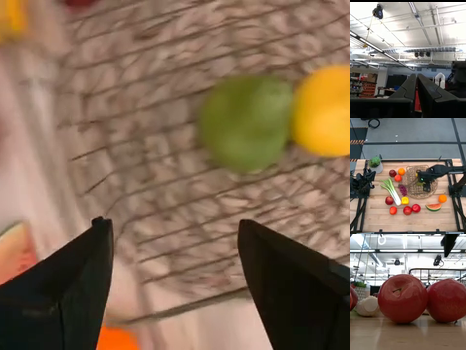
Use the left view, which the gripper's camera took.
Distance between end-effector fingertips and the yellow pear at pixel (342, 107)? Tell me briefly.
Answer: Around 0.196m, I'd say.
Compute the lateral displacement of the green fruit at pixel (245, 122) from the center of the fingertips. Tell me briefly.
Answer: Approximately 0.058m to the right.
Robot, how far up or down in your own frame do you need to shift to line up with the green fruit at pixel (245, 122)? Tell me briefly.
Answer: 0.013m up relative to the gripper axis.
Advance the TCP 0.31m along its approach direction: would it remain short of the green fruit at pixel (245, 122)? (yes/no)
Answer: no
